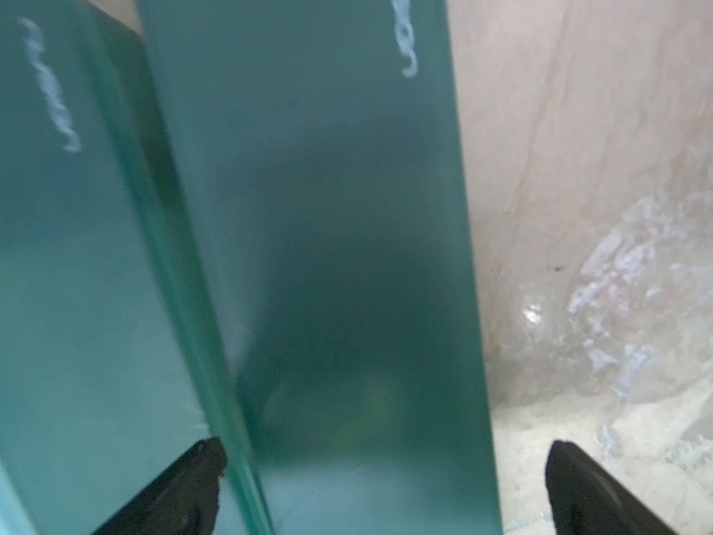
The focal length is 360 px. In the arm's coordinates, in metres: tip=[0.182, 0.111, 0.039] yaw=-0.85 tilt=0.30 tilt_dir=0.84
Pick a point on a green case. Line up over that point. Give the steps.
Green case: pixel (298, 45)
Spot straight below the gripper: (388, 452)
Error right in the picture: about -0.020 m
Error up in the picture: about 0.096 m
Picture right, in the arm's axes = (cos(yaw), sin(yaw)) = (cos(-0.85), sin(-0.85)) = (0.660, -0.751)
Picture up, in the arm's axes = (-sin(yaw), cos(yaw)) = (0.751, 0.660)
Move = error right * picture right + error up * picture up = -0.020 * (0.660, -0.751) + 0.096 * (0.751, 0.660) = (0.059, 0.078) m
Target = tip + move = (0.182, 0.111) + (0.059, 0.078) = (0.241, 0.189) m
Length of the move = sqrt(0.059^2 + 0.078^2) = 0.098 m
Lined up already (within 0.02 m)? 0.098 >= 0.02, so no
